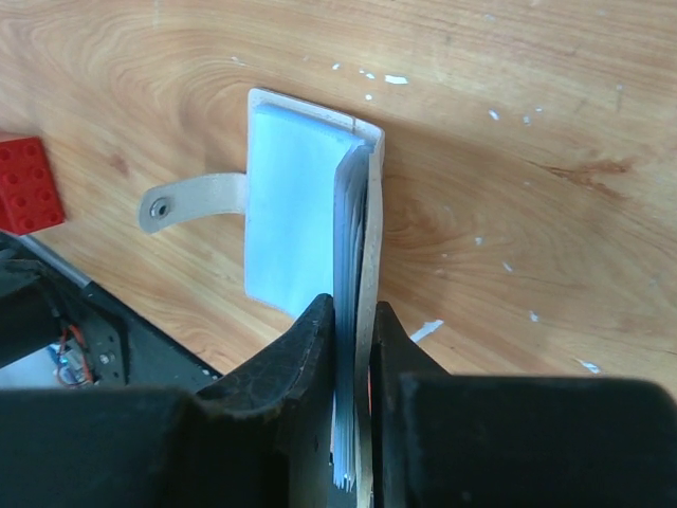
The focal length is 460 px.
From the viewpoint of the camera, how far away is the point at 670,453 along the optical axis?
1.18 inches

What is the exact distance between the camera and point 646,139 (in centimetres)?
12.3

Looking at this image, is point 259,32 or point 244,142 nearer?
point 259,32

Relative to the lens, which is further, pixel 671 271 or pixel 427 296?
pixel 427 296

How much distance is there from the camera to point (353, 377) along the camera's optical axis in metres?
0.120

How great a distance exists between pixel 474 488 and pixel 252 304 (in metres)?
0.238

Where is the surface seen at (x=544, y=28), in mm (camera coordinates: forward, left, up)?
(129, -61, 67)

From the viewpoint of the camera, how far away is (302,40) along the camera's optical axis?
17.9cm

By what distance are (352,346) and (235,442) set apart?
0.074 meters

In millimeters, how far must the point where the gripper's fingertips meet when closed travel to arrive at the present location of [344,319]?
27

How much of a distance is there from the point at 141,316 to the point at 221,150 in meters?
0.178

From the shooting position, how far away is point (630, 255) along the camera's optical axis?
137 millimetres

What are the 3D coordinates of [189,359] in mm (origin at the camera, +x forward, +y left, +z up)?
(325, 103, -74)

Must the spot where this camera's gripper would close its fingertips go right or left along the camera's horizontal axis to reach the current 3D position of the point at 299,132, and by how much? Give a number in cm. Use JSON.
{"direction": "left", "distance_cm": 2.1}

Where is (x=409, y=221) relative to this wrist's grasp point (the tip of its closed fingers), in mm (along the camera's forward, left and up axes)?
(30, -23, 30)

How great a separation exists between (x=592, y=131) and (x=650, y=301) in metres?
0.057

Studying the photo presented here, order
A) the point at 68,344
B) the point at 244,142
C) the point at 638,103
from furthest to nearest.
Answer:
1. the point at 68,344
2. the point at 244,142
3. the point at 638,103

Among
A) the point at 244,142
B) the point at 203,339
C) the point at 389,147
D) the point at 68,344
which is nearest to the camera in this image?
the point at 389,147

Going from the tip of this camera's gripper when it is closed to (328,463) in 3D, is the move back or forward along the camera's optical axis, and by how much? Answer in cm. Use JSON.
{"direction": "back", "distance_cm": 2.8}

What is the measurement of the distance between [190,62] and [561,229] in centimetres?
18.1

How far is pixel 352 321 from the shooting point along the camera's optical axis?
122 mm

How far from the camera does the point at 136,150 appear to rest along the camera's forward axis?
0.884 ft

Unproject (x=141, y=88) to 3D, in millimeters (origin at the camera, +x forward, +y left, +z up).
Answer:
(247, 104, 88)

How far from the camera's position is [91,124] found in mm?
288

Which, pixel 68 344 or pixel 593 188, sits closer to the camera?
pixel 593 188

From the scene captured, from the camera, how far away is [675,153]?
0.395 ft

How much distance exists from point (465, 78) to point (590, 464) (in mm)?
140
